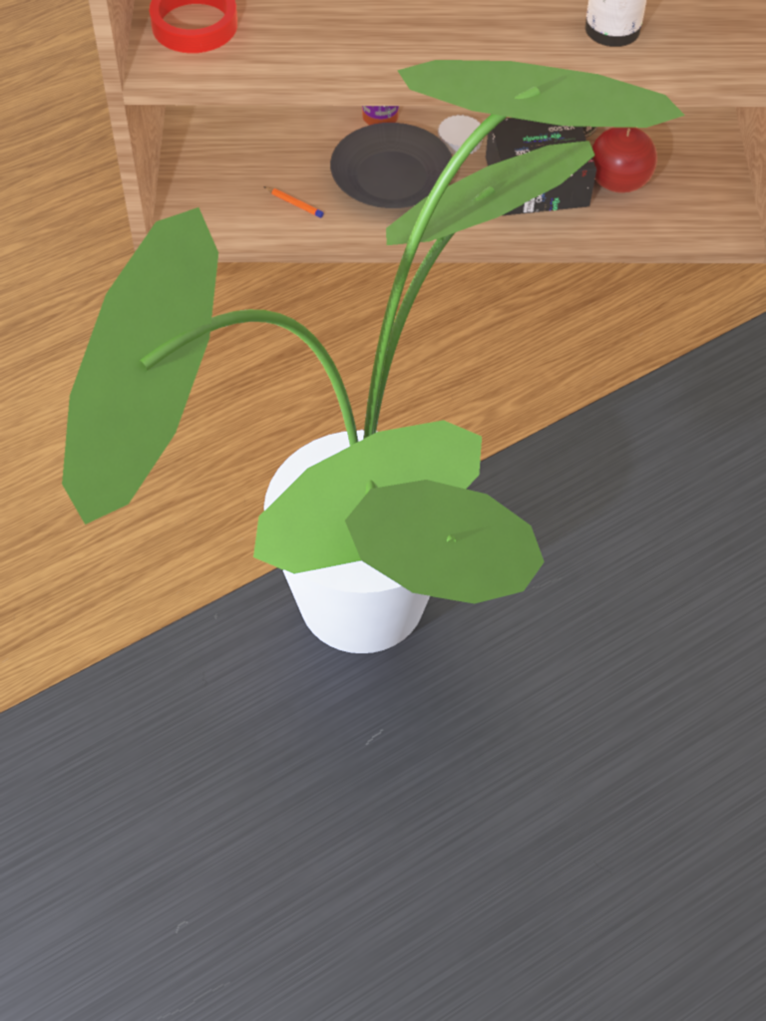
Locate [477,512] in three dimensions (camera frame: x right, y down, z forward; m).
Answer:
(0.034, 0.001, 0.525)

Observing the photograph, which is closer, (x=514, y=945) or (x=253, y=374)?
(x=514, y=945)

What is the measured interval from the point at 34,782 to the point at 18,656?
87.8cm

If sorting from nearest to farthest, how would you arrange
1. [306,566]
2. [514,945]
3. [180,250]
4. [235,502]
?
[180,250] < [306,566] < [514,945] < [235,502]

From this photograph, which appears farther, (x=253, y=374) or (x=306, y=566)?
(x=253, y=374)

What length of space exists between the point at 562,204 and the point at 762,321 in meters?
1.066

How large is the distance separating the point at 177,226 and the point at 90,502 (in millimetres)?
84

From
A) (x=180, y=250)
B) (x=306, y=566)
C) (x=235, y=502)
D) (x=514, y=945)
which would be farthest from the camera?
(x=235, y=502)

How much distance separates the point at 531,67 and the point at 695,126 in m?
1.498

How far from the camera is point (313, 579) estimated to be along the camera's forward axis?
1.955ft

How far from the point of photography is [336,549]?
51.8 centimetres

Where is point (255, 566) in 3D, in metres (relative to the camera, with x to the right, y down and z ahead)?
(-0.134, 0.060, 1.537)

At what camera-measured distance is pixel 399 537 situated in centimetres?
50.0

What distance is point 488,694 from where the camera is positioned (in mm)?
651

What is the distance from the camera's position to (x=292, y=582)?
2.036 ft

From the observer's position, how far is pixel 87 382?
41.3 cm

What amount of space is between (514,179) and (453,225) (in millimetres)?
39

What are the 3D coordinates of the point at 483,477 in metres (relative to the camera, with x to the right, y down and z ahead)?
(0.049, -0.016, 0.717)

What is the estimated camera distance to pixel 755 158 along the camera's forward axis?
182.6 centimetres

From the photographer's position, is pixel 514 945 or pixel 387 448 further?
pixel 514 945

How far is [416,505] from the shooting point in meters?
0.505

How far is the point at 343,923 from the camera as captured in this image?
1.941 feet

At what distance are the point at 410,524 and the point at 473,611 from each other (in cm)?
17.9
